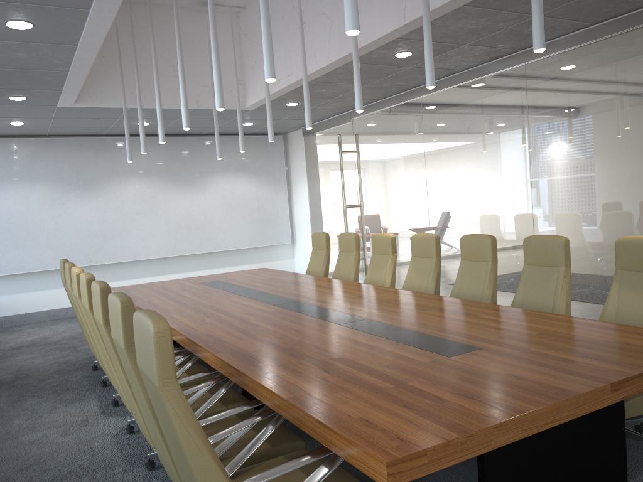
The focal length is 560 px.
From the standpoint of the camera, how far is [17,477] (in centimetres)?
405

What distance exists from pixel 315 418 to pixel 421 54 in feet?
17.5

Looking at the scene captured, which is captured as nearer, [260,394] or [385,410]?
[385,410]

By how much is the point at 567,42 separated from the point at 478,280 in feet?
10.00

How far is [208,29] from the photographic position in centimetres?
879

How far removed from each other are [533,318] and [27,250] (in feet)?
30.9

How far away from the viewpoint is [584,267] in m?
6.40

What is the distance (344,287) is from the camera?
19.8 feet

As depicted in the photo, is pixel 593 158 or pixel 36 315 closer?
pixel 593 158

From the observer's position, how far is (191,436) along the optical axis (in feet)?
7.30

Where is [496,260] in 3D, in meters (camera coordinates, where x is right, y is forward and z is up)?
(1.66, 5.28, -0.19)

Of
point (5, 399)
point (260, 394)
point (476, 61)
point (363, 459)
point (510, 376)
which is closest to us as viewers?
point (363, 459)

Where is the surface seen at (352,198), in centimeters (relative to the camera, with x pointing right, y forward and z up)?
(59, 1060, 82)

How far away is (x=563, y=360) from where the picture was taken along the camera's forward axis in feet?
9.62

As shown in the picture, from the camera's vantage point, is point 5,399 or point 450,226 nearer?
point 5,399

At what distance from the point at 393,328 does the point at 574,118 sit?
391 cm

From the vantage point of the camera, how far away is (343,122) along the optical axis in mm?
10568

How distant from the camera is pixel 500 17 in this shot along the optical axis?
5.45 metres

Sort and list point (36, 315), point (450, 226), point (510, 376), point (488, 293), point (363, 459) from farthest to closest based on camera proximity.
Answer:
point (36, 315)
point (450, 226)
point (488, 293)
point (510, 376)
point (363, 459)

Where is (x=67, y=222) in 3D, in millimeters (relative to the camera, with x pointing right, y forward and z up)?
(-4835, 10600, 353)

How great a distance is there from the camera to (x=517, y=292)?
491cm

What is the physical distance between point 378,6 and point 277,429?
14.3 ft

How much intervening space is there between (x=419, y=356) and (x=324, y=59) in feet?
15.2
